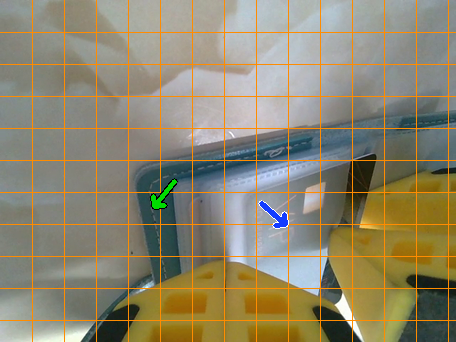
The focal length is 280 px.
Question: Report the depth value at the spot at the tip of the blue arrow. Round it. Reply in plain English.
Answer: It's 10 centimetres away.

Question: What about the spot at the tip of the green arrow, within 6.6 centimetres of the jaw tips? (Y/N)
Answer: Y

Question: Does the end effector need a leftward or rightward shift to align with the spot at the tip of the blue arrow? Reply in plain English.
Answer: That's right.

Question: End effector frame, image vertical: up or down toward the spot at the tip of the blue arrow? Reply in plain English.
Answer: Shift up, then it points at the spot at the tip of the blue arrow.

